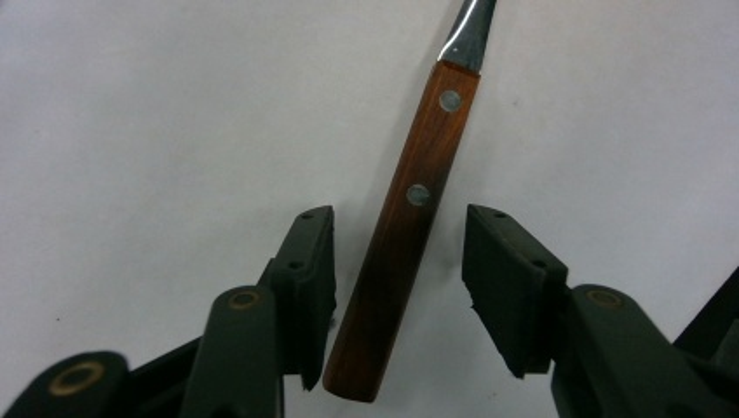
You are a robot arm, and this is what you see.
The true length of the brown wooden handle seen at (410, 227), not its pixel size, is 4 inches.
